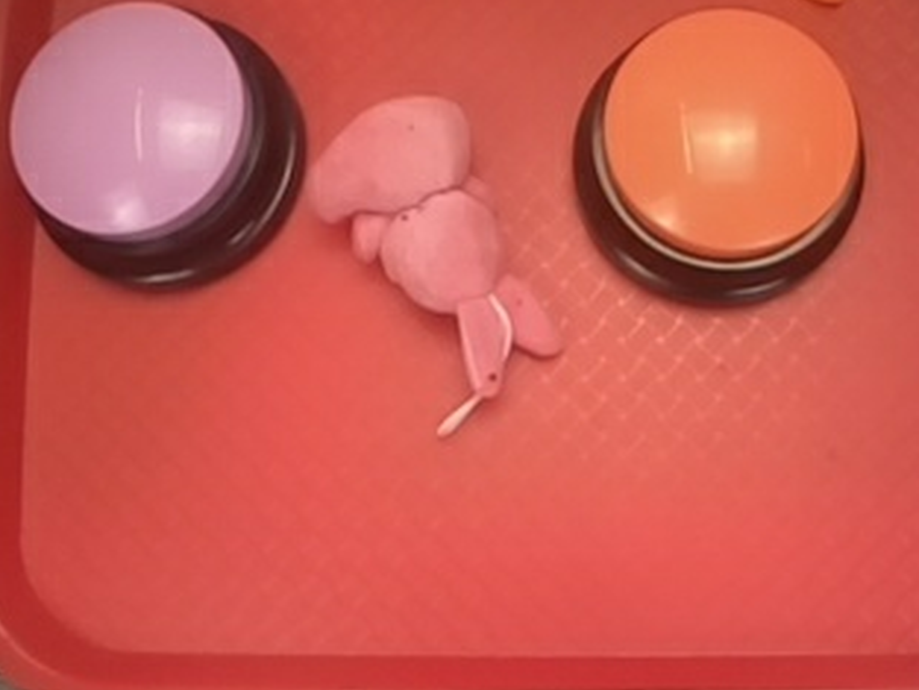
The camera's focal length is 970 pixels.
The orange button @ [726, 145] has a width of 2.9 in.
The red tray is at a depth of 11.2 in.
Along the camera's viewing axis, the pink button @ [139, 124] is 10.4 in out.
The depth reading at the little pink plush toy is 10.4 in.
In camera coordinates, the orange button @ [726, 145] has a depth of 10.5 in.
